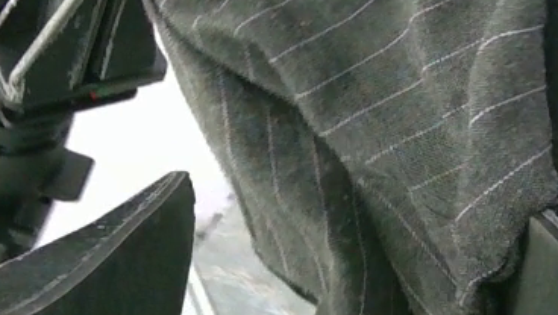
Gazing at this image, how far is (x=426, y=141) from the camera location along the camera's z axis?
0.130 metres

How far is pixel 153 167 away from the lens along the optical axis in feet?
2.645

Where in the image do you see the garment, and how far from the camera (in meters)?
(437, 47), 0.130 meters

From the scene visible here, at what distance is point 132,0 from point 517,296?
0.484ft

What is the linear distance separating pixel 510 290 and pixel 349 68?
56 mm

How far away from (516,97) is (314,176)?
0.052 meters

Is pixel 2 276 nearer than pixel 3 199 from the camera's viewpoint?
Yes

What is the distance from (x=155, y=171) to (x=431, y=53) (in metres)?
0.702

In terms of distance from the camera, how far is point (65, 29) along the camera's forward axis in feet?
0.674

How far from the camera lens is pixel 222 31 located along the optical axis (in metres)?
0.150

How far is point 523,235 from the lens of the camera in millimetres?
113

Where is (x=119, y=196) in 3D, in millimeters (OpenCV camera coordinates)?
(-186, 44, 806)

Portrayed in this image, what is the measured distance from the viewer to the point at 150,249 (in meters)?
0.115

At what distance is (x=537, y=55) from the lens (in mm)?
117

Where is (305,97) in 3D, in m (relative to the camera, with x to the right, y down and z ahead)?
(0.006, -0.013, 0.144)

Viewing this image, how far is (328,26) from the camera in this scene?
0.143 metres

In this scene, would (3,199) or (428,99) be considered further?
(3,199)

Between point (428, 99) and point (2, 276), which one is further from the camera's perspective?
point (428, 99)
